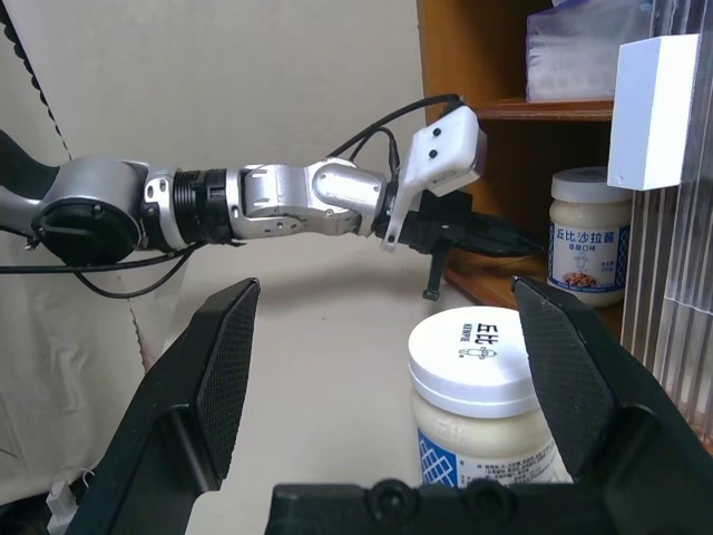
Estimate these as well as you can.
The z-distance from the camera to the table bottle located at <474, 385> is 14.6 cm.
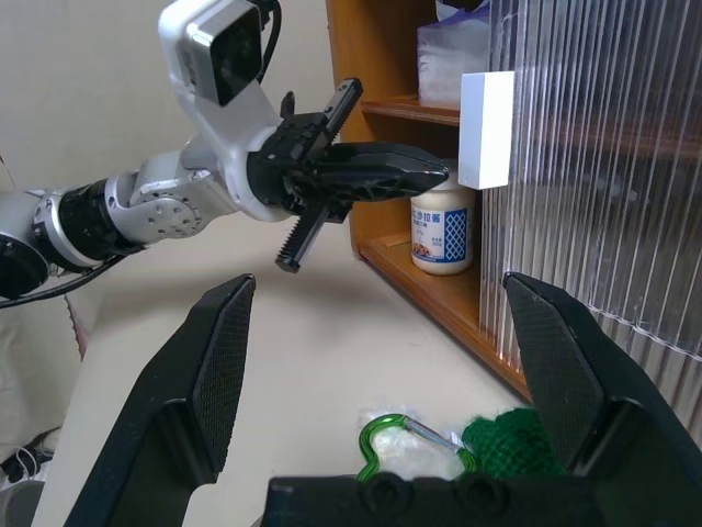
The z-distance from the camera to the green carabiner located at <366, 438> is 15.1 cm.
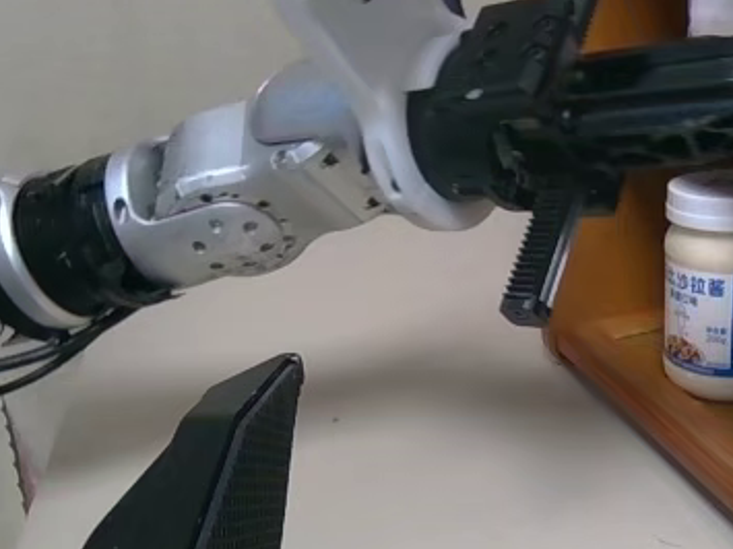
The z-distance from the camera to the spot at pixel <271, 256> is 31.7 cm.
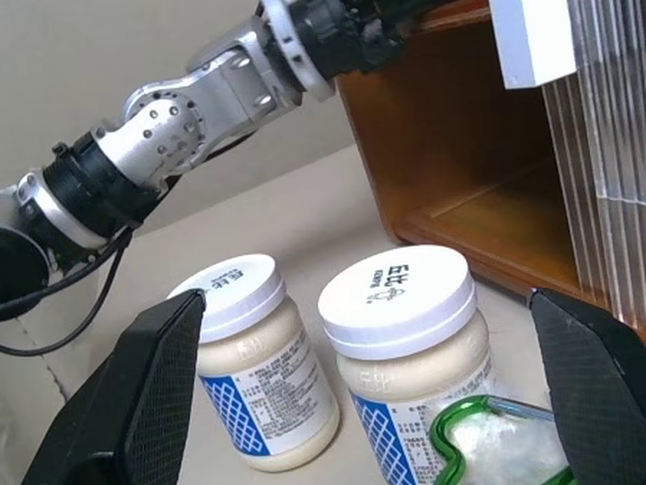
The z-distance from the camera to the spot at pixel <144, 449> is 7.2 cm.
